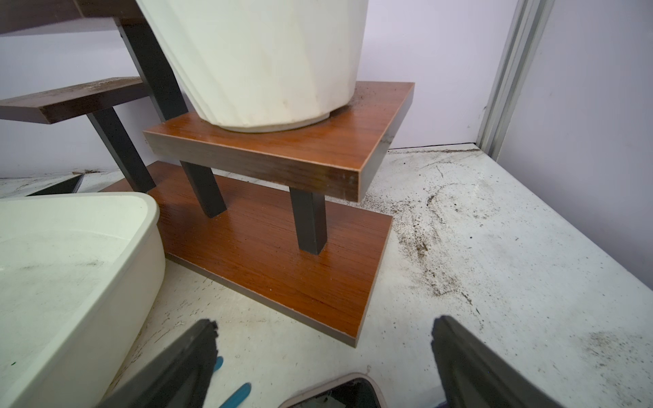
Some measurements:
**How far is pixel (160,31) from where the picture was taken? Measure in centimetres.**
I'd estimate 10 centimetres.

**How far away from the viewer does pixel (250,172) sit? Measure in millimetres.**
I'd say 125 millimetres.

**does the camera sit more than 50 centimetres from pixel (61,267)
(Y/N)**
N

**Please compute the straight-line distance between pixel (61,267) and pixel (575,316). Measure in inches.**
That's roughly 22 inches.

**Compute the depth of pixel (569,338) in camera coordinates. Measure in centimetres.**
Roughly 19 centimetres.

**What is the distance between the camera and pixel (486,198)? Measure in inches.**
Depth: 13 inches.

